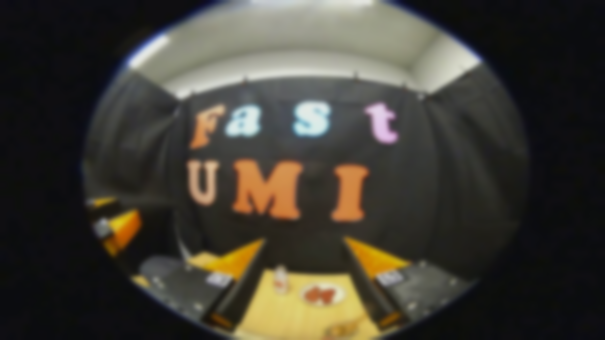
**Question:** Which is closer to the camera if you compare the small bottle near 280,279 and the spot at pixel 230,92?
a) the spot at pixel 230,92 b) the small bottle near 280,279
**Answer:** b)

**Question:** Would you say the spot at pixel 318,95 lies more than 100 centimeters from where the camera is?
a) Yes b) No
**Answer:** b)

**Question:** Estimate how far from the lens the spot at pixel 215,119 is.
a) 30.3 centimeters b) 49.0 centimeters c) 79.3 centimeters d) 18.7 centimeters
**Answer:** c)

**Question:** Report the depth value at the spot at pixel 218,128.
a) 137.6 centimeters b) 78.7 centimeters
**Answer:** b)

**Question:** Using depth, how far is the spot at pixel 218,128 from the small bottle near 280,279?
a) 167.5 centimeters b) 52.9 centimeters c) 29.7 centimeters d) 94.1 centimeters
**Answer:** d)

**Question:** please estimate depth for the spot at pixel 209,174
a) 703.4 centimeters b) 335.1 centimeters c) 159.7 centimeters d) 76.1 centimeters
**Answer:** d)

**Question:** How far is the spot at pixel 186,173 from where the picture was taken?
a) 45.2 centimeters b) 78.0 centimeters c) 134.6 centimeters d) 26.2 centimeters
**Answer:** b)

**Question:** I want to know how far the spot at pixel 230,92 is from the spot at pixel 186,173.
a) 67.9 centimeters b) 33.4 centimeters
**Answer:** a)

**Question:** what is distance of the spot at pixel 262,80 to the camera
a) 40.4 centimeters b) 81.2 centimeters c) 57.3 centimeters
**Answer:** b)

